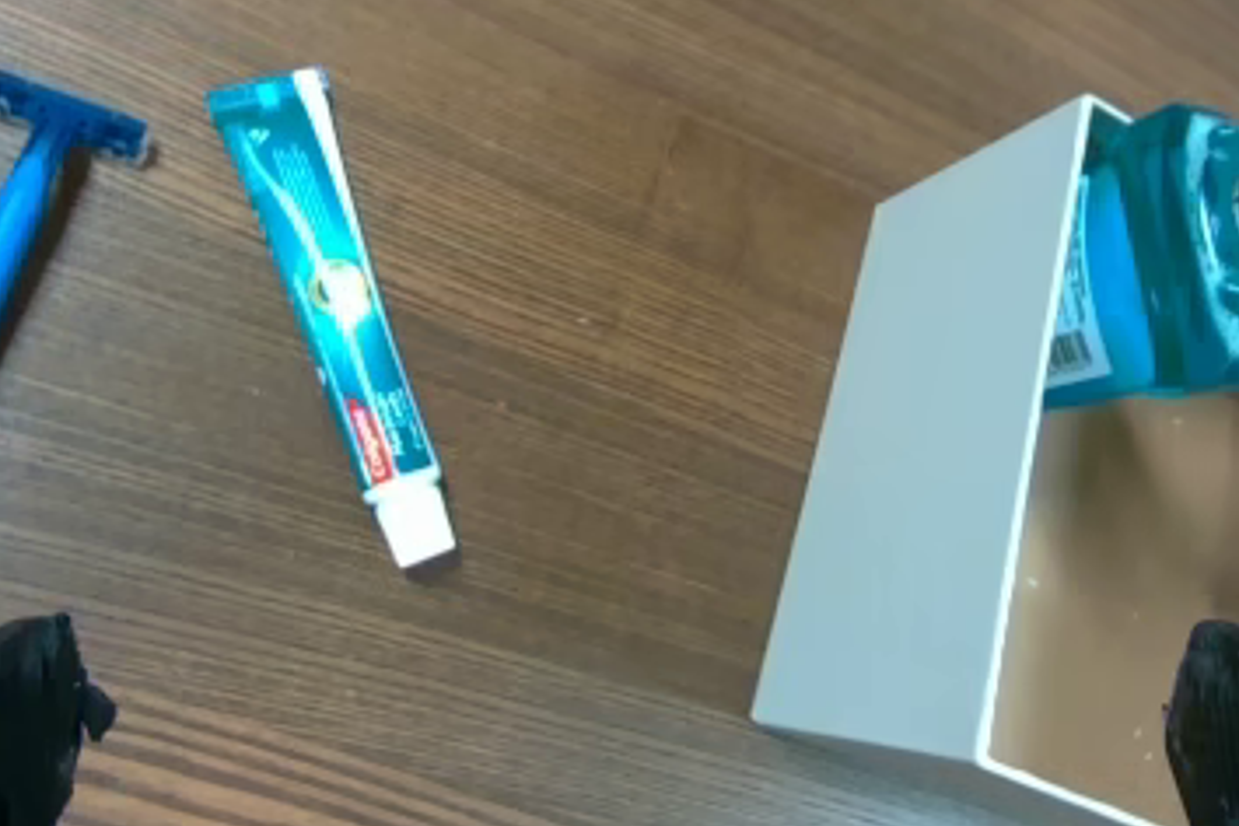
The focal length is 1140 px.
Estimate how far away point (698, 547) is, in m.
0.348
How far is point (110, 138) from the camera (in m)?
0.303
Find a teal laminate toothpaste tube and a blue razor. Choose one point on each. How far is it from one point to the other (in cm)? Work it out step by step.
Teal laminate toothpaste tube: pixel (267, 113), depth: about 32.0 cm
Blue razor: pixel (75, 127), depth: about 29.6 cm
Difference across the image: about 4.4 cm
Depth difference = 32.0 - 29.6 = 2.4 cm
Distance = sqrt(difference across the image^2 + depth difference^2) = sqrt(4.4^2 + 2.4^2) = 5.0 cm
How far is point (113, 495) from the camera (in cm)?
28.8
